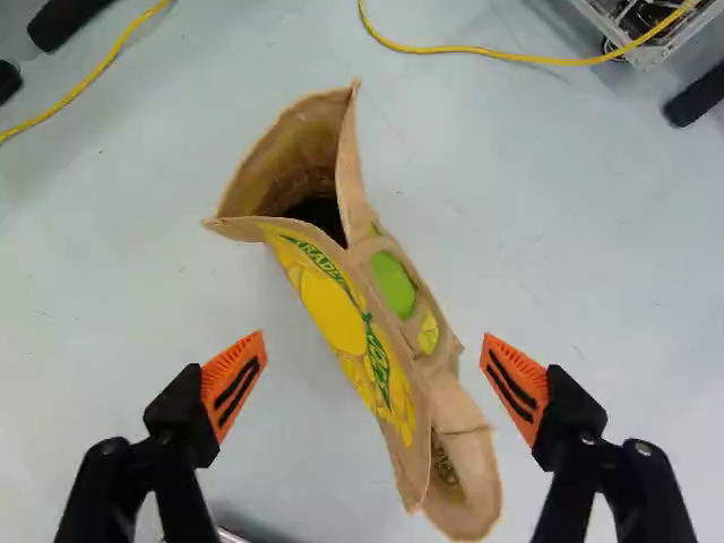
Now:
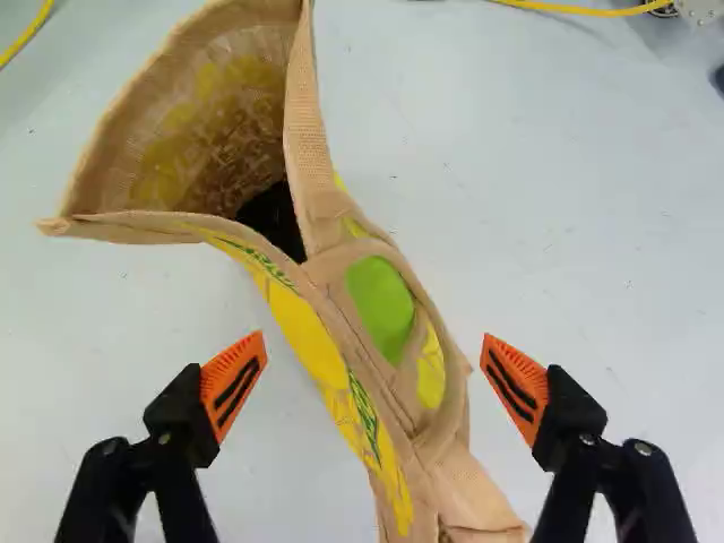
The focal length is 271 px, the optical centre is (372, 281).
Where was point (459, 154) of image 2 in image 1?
[452, 175]
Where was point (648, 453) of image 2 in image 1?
on the gripper
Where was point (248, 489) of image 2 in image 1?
[275, 450]
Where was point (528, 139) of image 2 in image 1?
[507, 163]
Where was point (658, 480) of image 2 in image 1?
on the gripper
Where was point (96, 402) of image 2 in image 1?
[147, 376]
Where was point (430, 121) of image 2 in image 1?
[428, 148]
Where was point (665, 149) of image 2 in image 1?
[621, 170]
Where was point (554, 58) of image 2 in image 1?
[528, 98]
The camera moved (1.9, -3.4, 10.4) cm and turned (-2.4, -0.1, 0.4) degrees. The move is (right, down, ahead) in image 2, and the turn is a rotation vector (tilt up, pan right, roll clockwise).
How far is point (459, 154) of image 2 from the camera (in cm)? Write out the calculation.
Same point in image 1: (452, 175)
Lens distortion: small
Without the rotation = (452, 175) rotated by (2.4, 0.1, -0.4) degrees = (453, 161)
Disparity in y = 161 - 154 = 7 px, too small to triangulate
Depth: about 46.7 cm
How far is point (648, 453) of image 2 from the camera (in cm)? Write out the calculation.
Same point in image 1: it moves with the camera, so can't triangulate
Depth: about 9.6 cm
